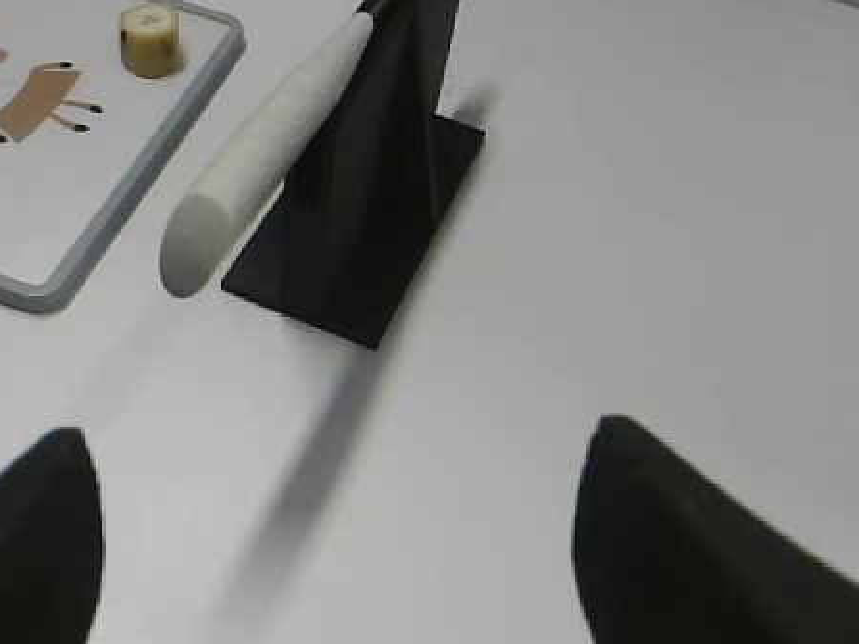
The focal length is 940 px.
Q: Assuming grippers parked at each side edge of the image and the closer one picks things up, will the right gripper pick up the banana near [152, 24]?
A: no
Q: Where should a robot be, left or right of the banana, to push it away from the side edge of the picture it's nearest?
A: left
